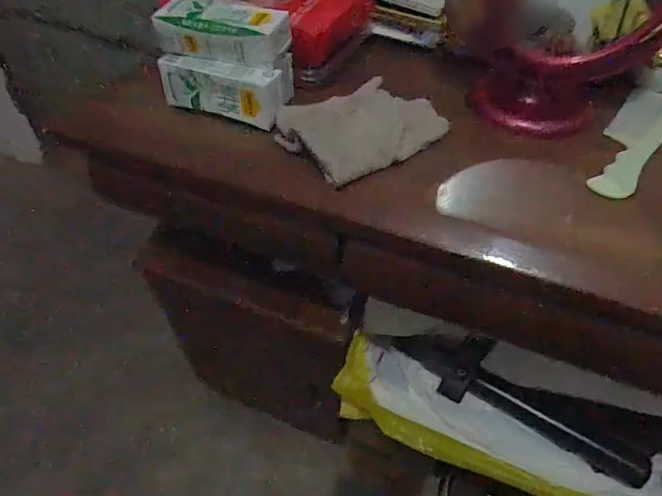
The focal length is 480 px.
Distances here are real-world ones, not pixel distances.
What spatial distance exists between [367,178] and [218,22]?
0.640 feet

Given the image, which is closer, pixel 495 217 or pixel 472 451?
pixel 495 217

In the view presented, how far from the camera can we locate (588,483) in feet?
1.762

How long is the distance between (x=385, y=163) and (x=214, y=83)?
178 mm

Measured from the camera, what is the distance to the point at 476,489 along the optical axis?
32.11 inches

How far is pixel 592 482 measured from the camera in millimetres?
536

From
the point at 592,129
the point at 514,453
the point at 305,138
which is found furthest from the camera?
the point at 514,453

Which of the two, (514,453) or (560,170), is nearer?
(560,170)

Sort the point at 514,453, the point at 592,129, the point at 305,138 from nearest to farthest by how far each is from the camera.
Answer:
the point at 305,138, the point at 592,129, the point at 514,453

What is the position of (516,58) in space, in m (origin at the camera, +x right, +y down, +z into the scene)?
(0.194, -0.199, 0.500)

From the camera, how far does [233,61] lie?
449mm

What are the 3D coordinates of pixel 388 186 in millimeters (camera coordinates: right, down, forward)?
(52, -56, 433)

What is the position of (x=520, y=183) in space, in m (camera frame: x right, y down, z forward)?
(0.170, -0.058, 0.429)

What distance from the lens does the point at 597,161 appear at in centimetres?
43.9

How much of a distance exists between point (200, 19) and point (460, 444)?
54.3 cm

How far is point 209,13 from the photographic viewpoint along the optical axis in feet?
1.472

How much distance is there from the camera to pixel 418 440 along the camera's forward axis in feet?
1.963

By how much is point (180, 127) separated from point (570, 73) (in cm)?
39.5

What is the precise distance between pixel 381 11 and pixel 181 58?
27.4 cm

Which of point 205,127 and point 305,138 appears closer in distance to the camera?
point 305,138

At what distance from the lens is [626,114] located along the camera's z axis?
1.608ft

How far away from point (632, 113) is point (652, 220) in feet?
0.517

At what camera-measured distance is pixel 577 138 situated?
463 mm
